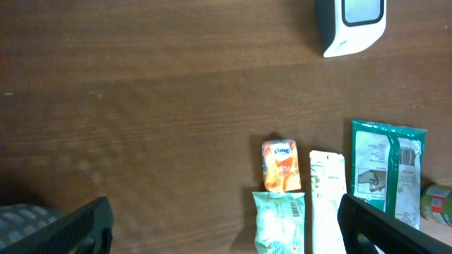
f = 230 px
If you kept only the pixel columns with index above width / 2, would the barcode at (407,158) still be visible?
yes
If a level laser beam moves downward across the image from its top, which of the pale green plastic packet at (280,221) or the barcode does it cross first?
the barcode
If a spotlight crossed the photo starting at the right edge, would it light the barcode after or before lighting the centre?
before
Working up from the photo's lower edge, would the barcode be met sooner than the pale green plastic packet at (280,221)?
no
